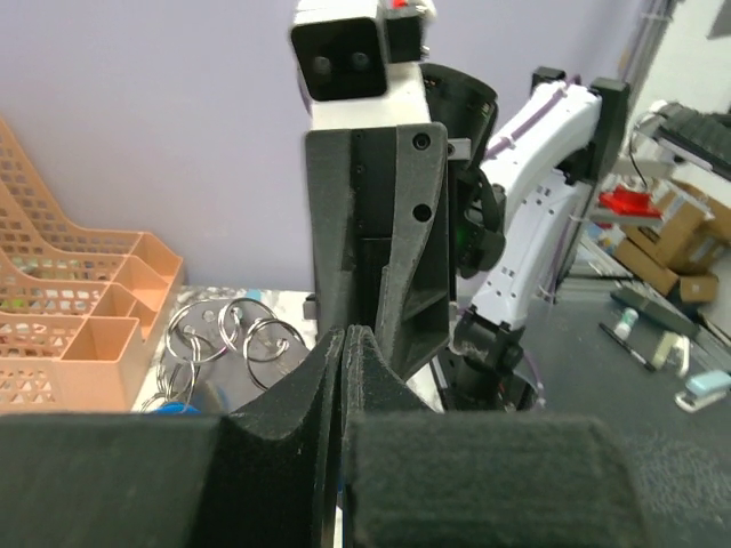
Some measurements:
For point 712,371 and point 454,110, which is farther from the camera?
Of point 712,371 and point 454,110, the camera is farther from point 712,371.
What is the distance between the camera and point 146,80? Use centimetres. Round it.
The camera is separated from point 146,80 by 66 cm.
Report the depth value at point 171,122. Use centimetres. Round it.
Measured from the camera, point 171,122 is 69 cm away.
